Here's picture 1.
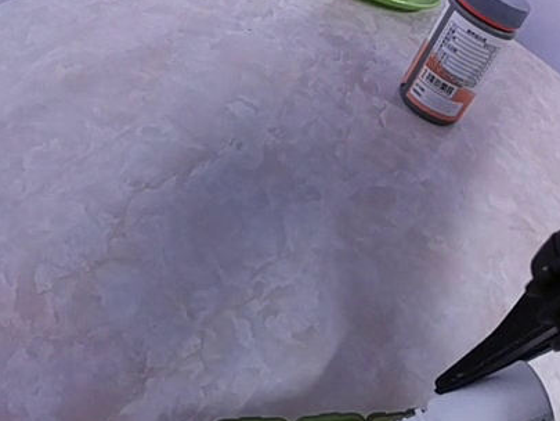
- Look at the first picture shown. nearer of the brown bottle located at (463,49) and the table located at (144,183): The table
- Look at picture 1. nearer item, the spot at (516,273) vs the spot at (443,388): The spot at (443,388)
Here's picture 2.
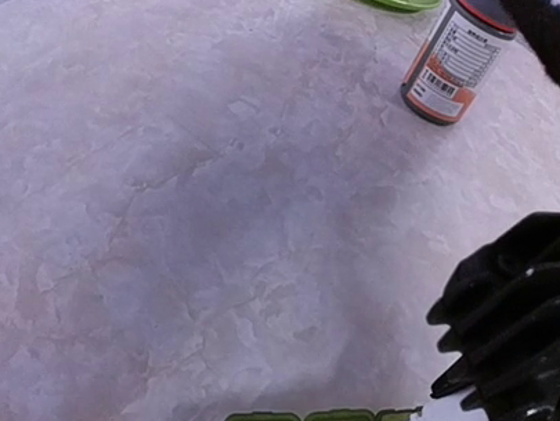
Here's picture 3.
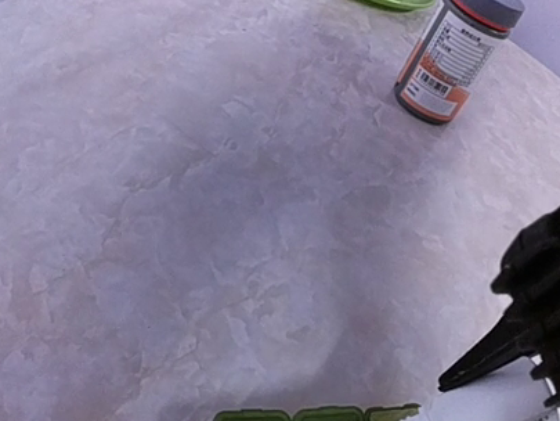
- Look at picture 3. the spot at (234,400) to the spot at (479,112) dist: 313 millimetres
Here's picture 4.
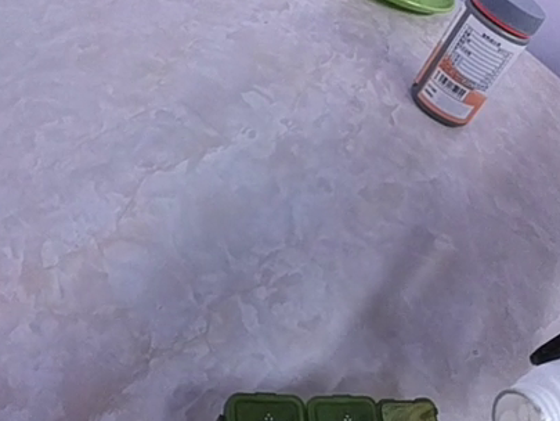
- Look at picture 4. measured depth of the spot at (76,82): 259 millimetres
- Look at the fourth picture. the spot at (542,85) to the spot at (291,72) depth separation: 149 millimetres
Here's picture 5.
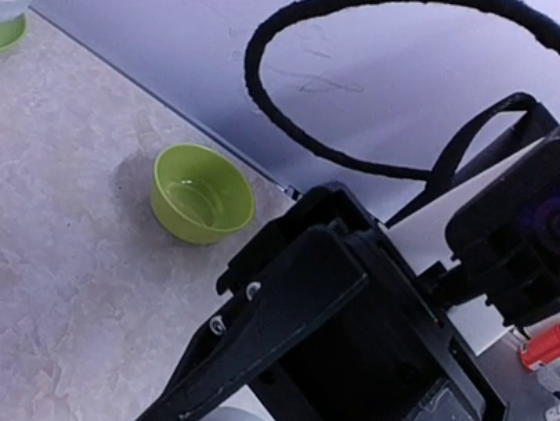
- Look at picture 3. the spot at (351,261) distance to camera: 247 millimetres
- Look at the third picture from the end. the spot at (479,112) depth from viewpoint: 382 millimetres
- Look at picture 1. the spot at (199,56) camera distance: 317 millimetres
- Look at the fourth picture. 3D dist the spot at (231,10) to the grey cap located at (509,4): 201 millimetres
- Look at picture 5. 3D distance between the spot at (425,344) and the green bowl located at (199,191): 424 millimetres
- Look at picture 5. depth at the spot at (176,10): 622 millimetres
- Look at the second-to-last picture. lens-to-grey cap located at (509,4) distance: 268 millimetres
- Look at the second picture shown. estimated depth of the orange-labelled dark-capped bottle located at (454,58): 305 millimetres
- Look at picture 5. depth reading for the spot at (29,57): 517 millimetres
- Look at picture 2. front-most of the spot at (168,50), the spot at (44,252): The spot at (44,252)
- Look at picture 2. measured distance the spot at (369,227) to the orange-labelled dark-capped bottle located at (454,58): 138 millimetres
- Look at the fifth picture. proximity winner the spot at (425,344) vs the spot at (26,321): The spot at (425,344)
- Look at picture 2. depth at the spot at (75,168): 235 millimetres
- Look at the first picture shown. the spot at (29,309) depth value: 184 millimetres
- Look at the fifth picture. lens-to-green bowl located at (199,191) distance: 527 millimetres
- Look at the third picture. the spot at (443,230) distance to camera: 281 millimetres
